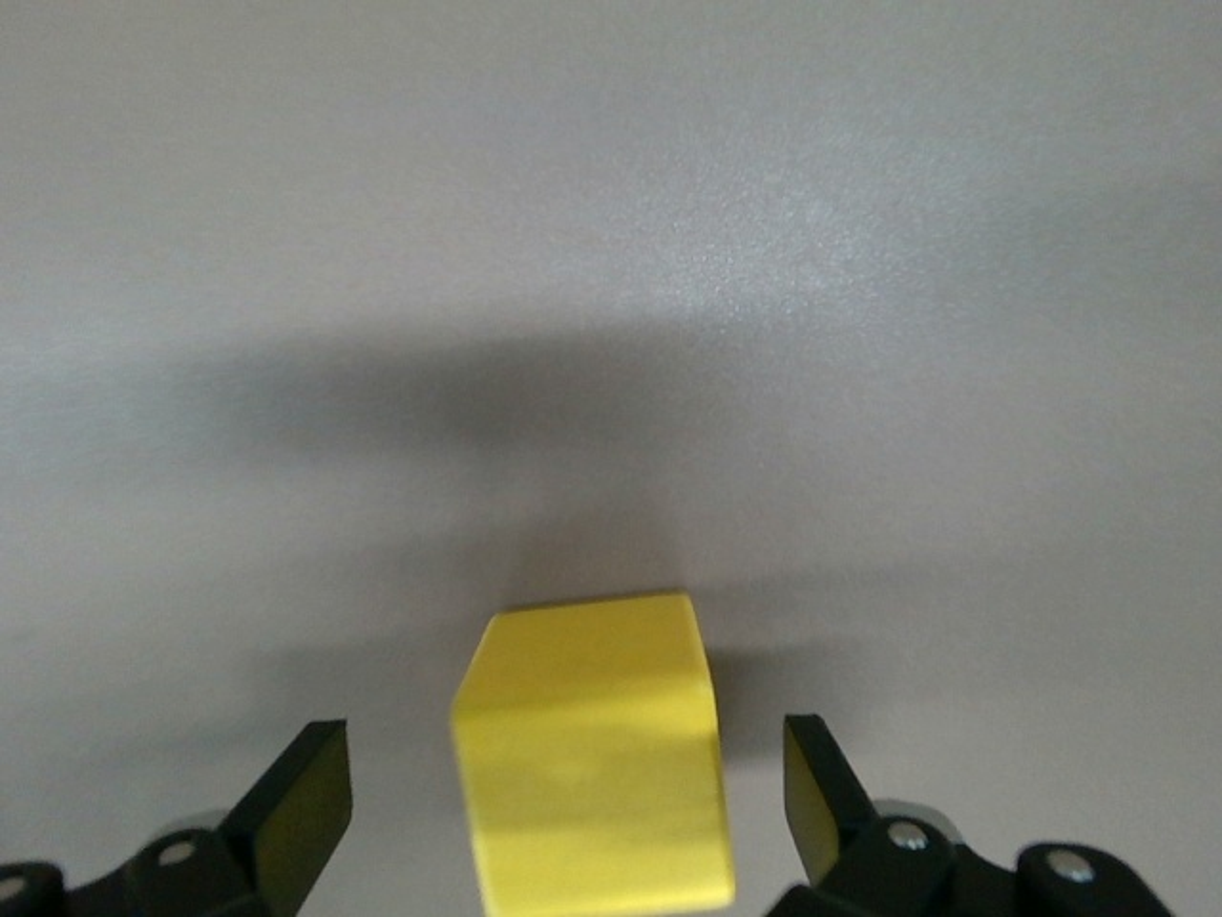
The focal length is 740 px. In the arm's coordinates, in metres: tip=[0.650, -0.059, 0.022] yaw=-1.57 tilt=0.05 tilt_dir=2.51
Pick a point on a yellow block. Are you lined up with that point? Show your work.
Yellow block: at (598, 772)
Spot straight below the gripper: (566, 730)
Gap right in the picture: about 0.008 m
Gap up in the picture: about 0.006 m, ignoring height (the point only appears below the landing spot because of the viewpoint)
Picture right, in the arm's axes = (cos(yaw), sin(yaw)) = (cos(-1.57), sin(-1.57)) = (0.001, -1.000)
Picture up, in the arm's axes = (-sin(yaw), cos(yaw)) = (1.000, 0.001)
Move = gap right * picture right + gap up * picture up = 0.008 * (0.001, -1.000) + 0.006 * (1.000, 0.001) = (0.006, -0.008) m
New position = tip + move = (0.650, -0.059) + (0.006, -0.008) = (0.656, -0.067) m
Distance to move = sqrt(0.006^2 + (-0.008)^2) = 0.010 m
Lined up (within 0.02 m)? 0.010 < 0.02, so yes
